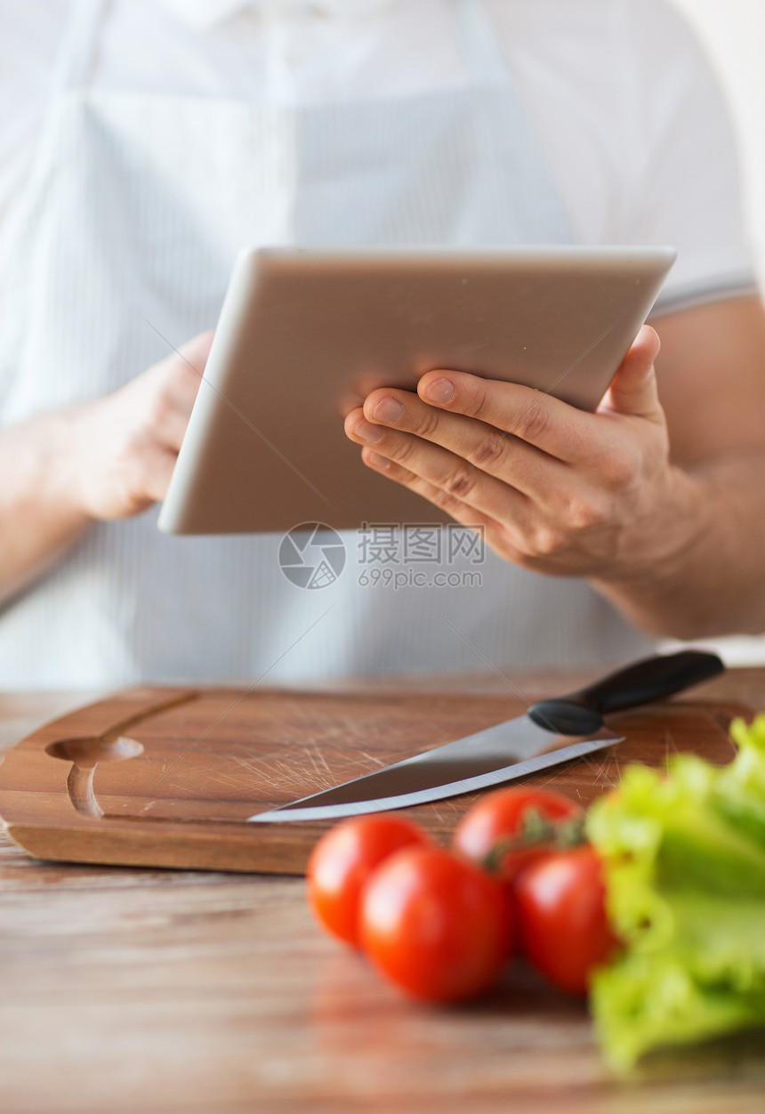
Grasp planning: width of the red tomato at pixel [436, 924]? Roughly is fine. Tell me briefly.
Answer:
Around 48 mm, I'd say.
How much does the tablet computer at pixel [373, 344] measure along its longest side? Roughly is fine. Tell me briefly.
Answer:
around 240 mm
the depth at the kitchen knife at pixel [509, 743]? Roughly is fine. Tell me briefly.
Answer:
The depth is 744 mm.
